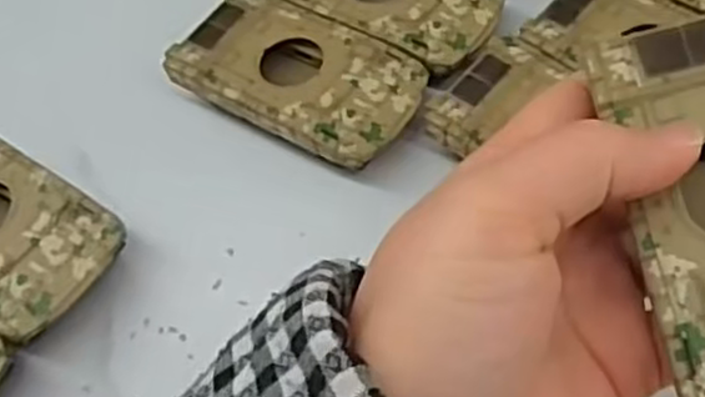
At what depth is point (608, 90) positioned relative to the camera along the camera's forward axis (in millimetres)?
208

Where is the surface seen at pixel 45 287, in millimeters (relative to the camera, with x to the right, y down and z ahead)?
(-98, 28, 313)

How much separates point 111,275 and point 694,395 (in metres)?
0.212

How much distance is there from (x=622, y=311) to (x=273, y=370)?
9.1 cm

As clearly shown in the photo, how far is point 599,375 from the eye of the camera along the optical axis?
0.682 ft

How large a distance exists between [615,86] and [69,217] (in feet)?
0.657

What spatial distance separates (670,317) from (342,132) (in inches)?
6.25

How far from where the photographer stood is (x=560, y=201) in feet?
0.583

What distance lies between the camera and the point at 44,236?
0.322 m

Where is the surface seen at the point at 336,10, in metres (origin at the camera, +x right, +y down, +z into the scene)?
(-0.006, -0.075, 0.352)

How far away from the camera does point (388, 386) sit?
16.8cm

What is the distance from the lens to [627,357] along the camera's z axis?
0.212m

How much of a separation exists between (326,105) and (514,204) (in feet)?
0.542

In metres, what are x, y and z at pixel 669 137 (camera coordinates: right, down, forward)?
(0.070, -0.013, 0.187)

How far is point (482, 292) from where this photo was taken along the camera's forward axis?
0.169m

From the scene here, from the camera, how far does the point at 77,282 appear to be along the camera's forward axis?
1.035ft

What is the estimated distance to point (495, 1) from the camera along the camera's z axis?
0.346 meters
